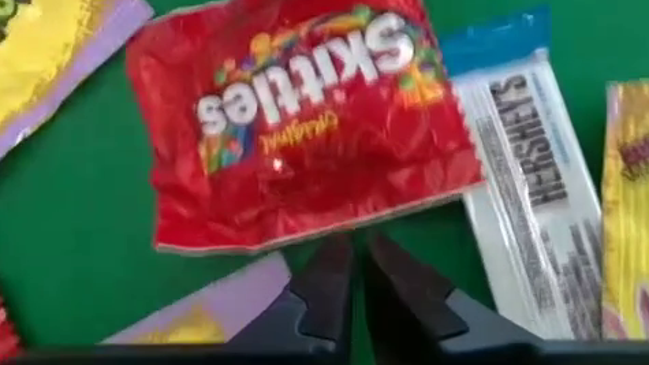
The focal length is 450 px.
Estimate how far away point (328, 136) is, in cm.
10.6
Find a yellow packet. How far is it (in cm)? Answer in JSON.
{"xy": [8, 8], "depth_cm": 13.4}
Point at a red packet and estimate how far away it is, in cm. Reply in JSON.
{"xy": [309, 137], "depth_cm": 10.7}
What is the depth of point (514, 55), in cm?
10.7
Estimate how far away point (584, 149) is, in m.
0.11
